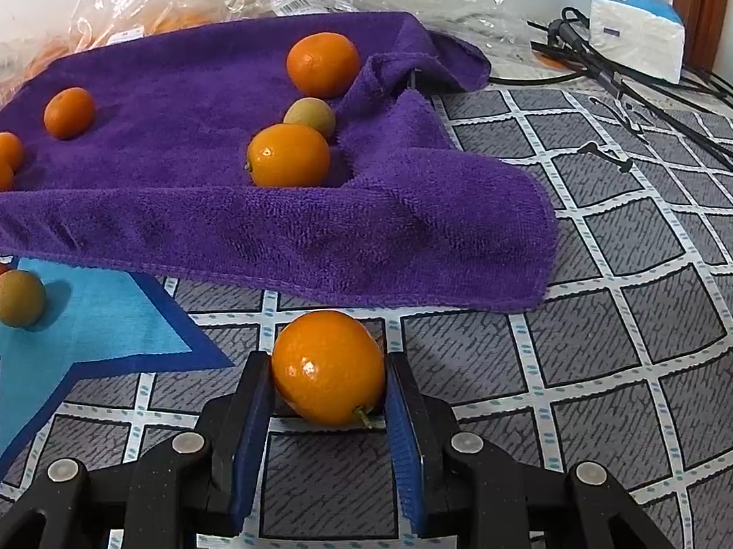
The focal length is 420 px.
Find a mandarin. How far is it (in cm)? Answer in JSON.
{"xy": [286, 155], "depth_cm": 15.9}
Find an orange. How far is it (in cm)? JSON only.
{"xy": [328, 363], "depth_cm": 10.3}
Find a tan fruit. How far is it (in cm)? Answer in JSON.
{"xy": [309, 112], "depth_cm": 19.0}
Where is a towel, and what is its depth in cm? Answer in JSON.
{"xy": [411, 219], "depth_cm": 12.4}
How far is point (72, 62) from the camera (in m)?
0.302
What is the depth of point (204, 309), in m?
0.149
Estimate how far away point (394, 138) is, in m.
0.151
